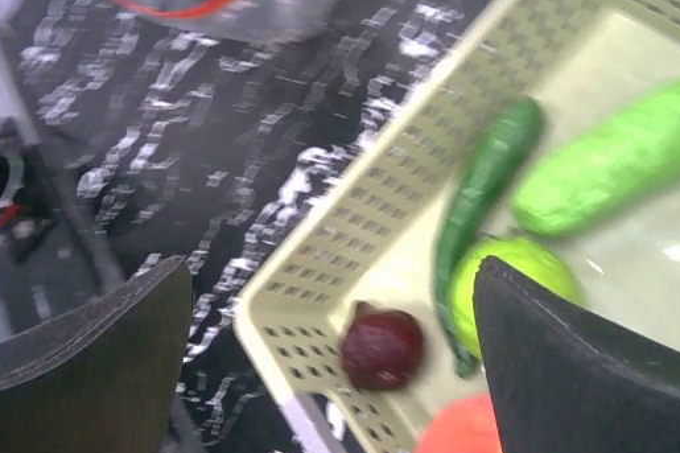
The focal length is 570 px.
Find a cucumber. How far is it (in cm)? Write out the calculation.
Location: (654, 141)
Endpoints: (620, 111), (663, 187)
Size in the image = √((663 − 620)² + (187 − 111)²) = 87 px
True size ≈ 4.3 cm
Depth = focal length × true size / size in the image = 570 × 4.3 / 87 = 28.2 cm
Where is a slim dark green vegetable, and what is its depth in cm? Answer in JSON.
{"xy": [499, 153], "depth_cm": 32.4}
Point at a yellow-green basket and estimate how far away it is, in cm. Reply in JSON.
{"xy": [604, 23], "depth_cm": 33.7}
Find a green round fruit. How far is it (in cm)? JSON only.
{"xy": [542, 259], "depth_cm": 27.4}
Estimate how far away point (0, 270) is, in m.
0.622
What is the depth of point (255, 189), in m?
0.456
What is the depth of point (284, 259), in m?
0.321
